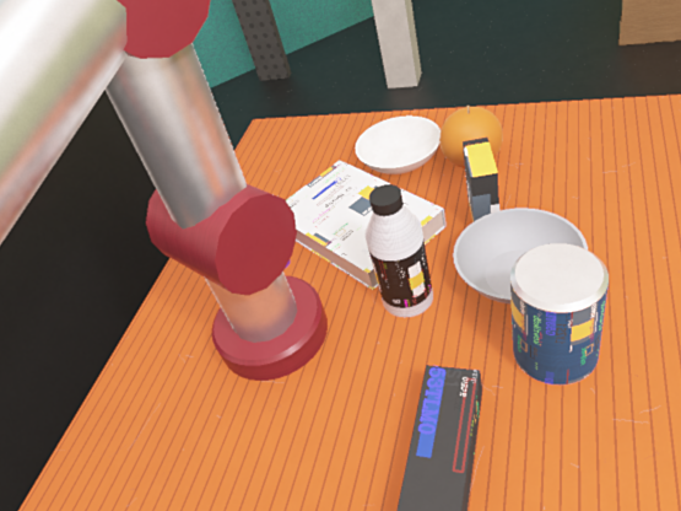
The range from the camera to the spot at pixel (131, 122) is 430mm.
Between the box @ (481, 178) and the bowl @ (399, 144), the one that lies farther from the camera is the bowl.
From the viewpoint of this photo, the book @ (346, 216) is 715mm away.
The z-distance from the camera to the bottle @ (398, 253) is 559mm.
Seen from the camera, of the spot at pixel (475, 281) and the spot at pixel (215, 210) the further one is the spot at pixel (475, 281).
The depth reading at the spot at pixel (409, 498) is 454mm.
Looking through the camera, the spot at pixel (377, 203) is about 539mm away.
